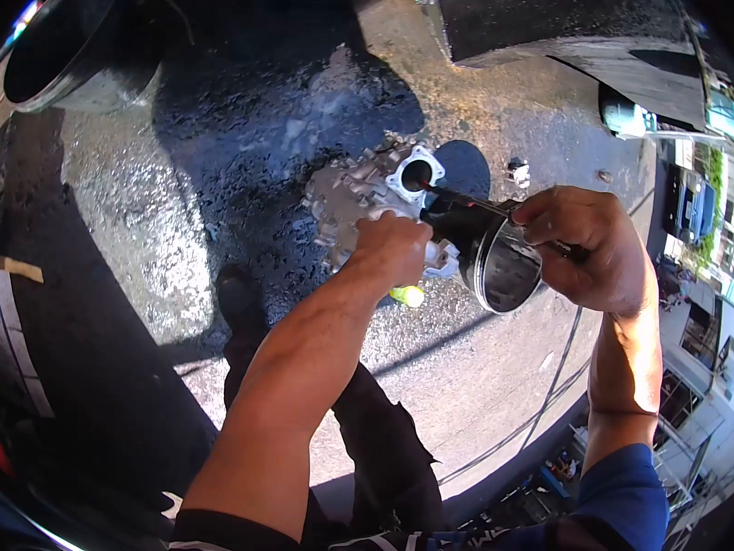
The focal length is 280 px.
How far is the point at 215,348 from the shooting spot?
2.584 ft

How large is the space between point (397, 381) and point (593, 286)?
3.760ft

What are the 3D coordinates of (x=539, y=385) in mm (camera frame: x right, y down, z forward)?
(1576, 971, 2077)

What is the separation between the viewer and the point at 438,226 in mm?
843

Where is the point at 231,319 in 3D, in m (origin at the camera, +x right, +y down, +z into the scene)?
(-0.408, 0.131, 0.779)

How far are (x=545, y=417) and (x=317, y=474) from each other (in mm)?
3182

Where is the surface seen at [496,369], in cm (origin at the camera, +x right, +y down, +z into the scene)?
(80.0, 56.3, 153.6)

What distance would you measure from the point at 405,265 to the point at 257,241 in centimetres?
53.3

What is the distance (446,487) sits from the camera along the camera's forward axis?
7.864ft

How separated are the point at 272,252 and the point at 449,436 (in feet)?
5.76

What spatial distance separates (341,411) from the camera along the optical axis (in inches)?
24.39

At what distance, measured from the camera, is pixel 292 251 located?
777 mm

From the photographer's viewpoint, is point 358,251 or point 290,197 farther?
point 290,197

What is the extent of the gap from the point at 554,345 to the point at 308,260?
2.05 metres

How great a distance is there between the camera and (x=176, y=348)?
0.74 meters

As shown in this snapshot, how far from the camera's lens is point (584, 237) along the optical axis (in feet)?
0.47

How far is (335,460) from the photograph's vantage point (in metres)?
1.33

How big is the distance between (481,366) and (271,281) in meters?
1.23

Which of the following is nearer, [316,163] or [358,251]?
[358,251]

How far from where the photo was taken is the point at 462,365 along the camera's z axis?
1.36m
